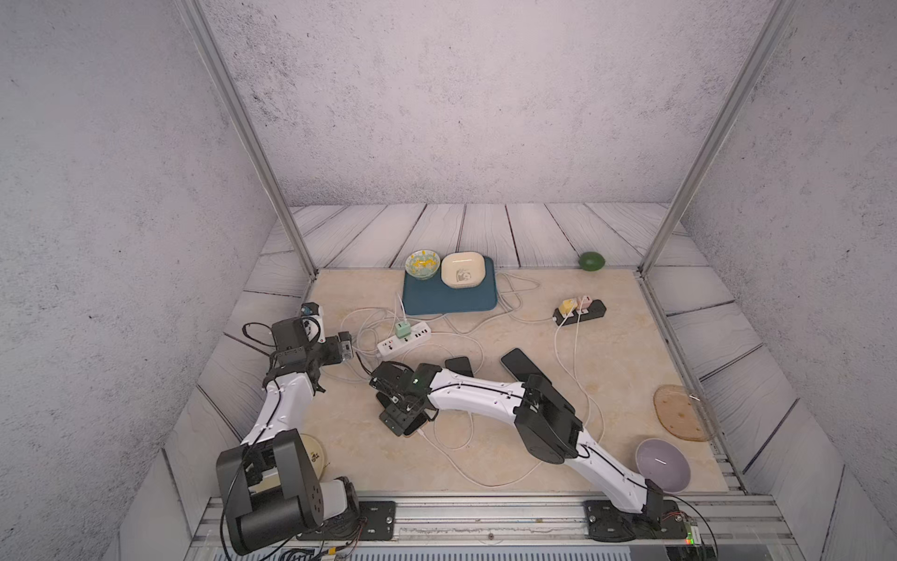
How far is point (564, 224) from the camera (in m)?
1.143
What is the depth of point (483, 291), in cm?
113.3
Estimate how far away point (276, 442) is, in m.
0.433
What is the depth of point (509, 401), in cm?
57.1
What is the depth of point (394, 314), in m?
1.072
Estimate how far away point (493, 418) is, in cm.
59.0
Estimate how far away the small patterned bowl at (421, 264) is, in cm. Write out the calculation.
Edge pixels: (403, 264), (439, 264)
True size ≈ 11.9 cm
Size in pixels = 439 − 403 = 36 px
Focal length ≈ 350 px
Depth = focal length × true size / size in pixels = 350 × 11.9 / 36 = 115.7 cm
